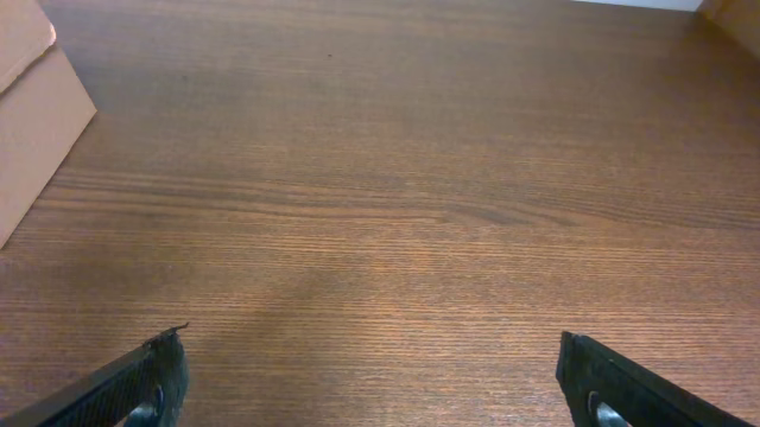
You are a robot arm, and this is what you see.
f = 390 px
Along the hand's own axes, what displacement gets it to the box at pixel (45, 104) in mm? 218 mm left, 31 mm up and 183 mm forward.
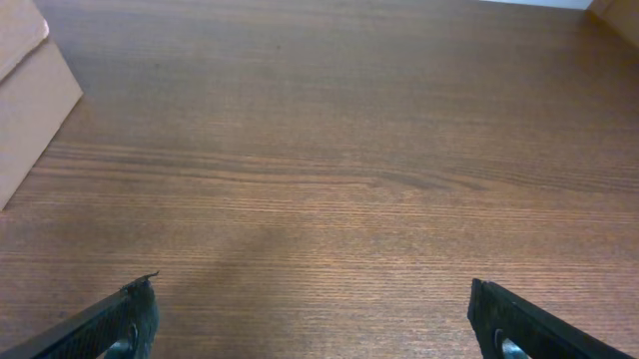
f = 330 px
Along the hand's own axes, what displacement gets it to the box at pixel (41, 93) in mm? 218 mm left, 27 mm up and 184 mm forward.
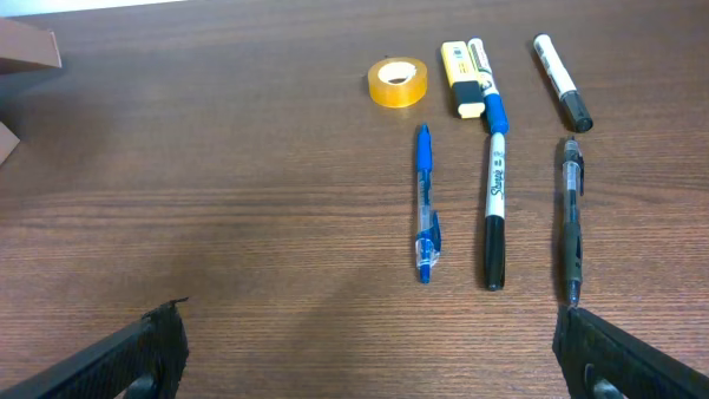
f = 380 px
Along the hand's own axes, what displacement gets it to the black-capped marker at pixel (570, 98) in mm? 162 mm right, 5 mm up and 249 mm forward.
